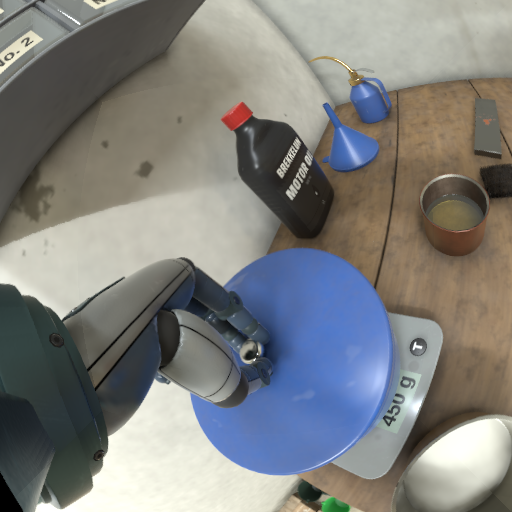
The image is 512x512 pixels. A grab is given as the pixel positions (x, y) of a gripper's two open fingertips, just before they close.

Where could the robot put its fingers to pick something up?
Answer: [[470, 122], [504, 127]]

